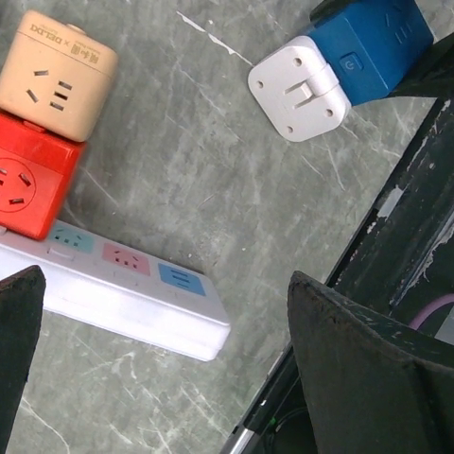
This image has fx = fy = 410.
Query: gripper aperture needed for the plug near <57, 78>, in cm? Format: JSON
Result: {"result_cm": 5.8}
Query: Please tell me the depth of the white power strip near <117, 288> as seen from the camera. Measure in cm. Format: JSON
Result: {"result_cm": 23.8}
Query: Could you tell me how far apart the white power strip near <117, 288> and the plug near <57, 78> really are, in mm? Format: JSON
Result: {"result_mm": 125}
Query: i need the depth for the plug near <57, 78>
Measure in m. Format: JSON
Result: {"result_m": 0.231}
